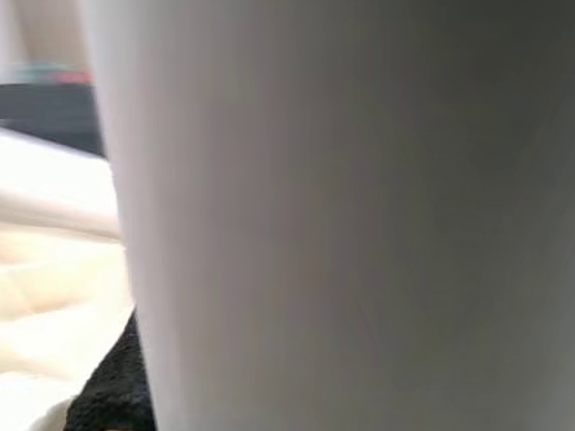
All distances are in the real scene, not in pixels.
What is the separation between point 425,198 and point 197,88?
21 mm

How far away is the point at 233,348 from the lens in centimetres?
5.3

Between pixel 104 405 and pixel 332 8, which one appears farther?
pixel 104 405

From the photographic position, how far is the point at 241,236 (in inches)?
1.89

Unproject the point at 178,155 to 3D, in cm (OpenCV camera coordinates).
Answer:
(-1.0, -0.5, 4.8)

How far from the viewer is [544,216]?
45 mm

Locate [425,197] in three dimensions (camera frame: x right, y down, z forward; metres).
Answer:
(0.011, -0.001, 0.044)

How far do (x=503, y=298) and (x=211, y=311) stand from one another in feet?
0.092

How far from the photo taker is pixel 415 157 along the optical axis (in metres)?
0.043

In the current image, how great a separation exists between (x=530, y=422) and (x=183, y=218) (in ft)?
0.144

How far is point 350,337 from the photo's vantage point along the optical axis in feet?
0.164

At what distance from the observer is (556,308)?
0.164ft

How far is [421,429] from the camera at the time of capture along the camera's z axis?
0.180 feet

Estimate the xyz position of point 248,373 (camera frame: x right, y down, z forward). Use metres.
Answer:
(-0.004, 0.017, 0.054)

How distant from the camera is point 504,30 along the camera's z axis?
1.53 inches

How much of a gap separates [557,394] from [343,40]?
0.144ft

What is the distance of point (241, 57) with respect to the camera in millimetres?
42

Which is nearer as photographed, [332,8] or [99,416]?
[332,8]
